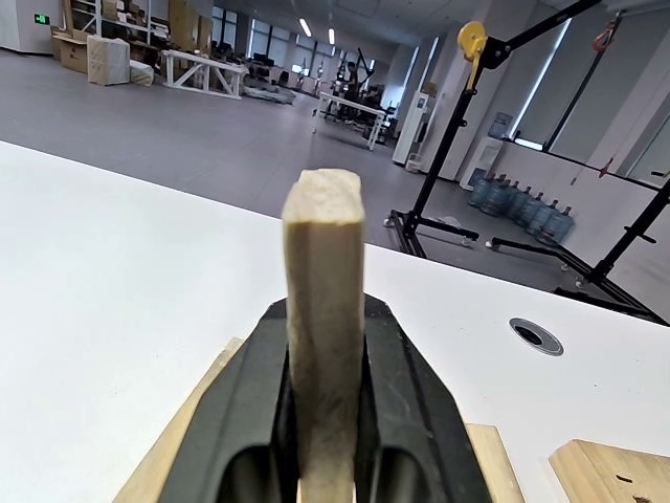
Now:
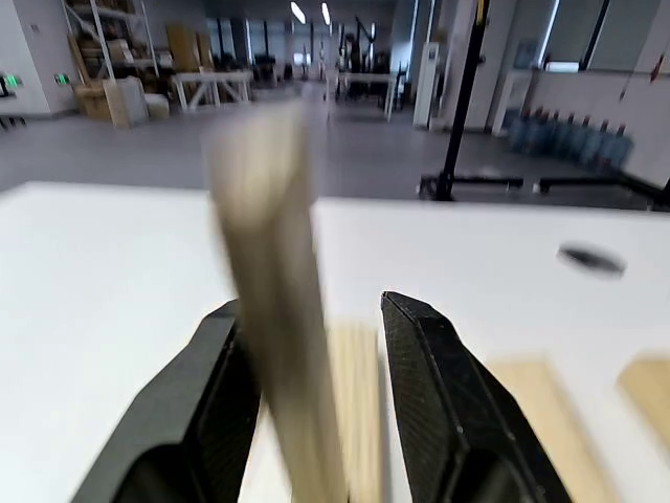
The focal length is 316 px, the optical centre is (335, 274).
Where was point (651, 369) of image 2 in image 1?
[581, 463]
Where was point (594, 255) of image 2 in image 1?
[538, 334]
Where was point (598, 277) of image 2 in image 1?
[539, 355]
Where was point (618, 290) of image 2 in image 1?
[555, 373]
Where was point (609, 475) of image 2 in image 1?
out of view
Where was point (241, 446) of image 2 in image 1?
on the gripper
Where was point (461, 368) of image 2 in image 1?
on the gripper
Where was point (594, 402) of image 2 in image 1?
[528, 485]
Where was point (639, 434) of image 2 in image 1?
out of view
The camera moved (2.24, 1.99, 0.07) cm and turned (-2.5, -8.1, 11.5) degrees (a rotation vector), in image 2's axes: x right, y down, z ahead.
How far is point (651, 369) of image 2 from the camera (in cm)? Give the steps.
In image 1: (581, 463)
Lens distortion: small
With the camera's turn undone = (581, 463) rotated by (2.5, 8.1, -11.5) degrees = (692, 407)
Parallax in x = 692 - 651 = 41 px
Pixels from centre = 692 - 335 = 357 px
Depth = (focal length * move right - pixels from centre * move ahead) / parallax = (316 * 2.24 - 357 * 0.07) / 41 = (707.84 - 24.99) / 41 = 682.85 / 41 = 16.7 cm
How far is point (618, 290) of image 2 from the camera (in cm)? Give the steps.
In image 1: (555, 373)
Lens distortion: small
With the camera's turn undone = (555, 373) rotated by (2.5, 8.1, -11.5) degrees = (643, 314)
Parallax in x = 643 - 618 = 25 px
Pixels from centre = 643 - 335 = 308 px
Depth = (focal length * move right - pixels from centre * move ahead) / parallax = (316 * 2.24 - 308 * 0.07) / 25 = (707.84 - 21.56) / 25 = 686.28 / 25 = 27.5 cm
